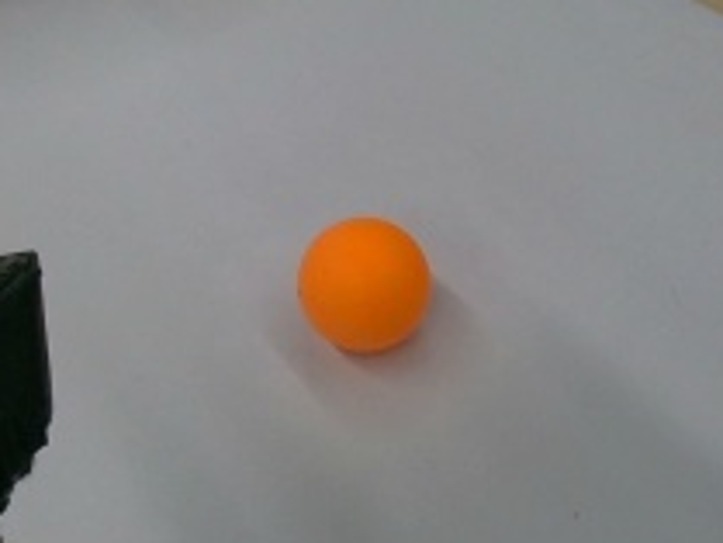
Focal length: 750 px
| point (420, 84) behind point (129, 517) (depth) (meters) | 0.110 |
| point (84, 12) compared to point (22, 513), nearer | point (22, 513) |
| point (548, 451) depth (meters) | 0.216 |
| est. distance point (420, 84) to point (548, 451) (meters) | 0.163 |
| estimated depth of point (39, 520) (meters) | 0.200 |
